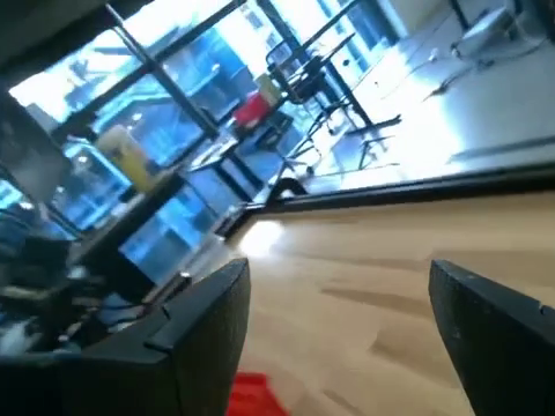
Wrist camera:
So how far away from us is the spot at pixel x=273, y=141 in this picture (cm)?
~311 cm.

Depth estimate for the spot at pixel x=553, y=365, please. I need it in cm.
~6 cm.

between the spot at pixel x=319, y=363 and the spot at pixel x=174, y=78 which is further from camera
The spot at pixel x=174, y=78.

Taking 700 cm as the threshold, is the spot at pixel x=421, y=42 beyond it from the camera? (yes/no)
No.

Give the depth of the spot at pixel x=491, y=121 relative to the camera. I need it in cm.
~191 cm.

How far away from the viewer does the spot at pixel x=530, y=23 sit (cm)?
~211 cm.

